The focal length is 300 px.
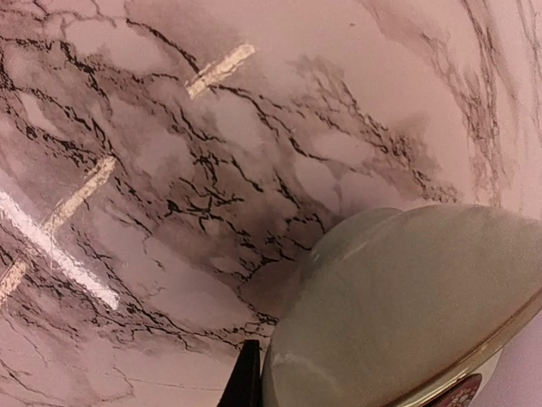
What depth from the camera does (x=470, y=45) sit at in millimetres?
123

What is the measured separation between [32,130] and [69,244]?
0.131ft

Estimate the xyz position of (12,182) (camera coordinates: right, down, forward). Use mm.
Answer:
(-85, -7, 71)

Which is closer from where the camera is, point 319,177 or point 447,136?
point 319,177

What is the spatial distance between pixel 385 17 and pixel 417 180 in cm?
7.7

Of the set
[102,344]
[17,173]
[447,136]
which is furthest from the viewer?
[447,136]

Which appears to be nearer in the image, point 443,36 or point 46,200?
point 46,200

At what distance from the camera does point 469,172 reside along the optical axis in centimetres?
14.8

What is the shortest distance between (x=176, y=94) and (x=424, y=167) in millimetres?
116

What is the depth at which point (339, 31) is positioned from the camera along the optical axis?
0.315ft

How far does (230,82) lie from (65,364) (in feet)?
0.44

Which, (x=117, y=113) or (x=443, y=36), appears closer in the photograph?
(x=117, y=113)

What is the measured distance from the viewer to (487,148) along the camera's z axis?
15.0cm

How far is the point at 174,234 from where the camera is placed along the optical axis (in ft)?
0.32

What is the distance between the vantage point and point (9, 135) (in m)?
0.07

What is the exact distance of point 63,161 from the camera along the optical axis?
7.6 centimetres

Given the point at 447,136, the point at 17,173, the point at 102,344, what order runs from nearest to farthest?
the point at 17,173 → the point at 102,344 → the point at 447,136

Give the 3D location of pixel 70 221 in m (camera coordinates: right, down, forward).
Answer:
(-0.066, 0.006, 0.082)

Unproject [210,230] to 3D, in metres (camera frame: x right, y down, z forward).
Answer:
(-0.021, 0.009, 0.101)

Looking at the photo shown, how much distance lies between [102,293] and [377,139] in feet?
0.41

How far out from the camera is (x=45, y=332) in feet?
0.29

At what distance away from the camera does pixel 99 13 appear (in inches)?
2.63

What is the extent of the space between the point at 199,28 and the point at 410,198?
0.383 feet
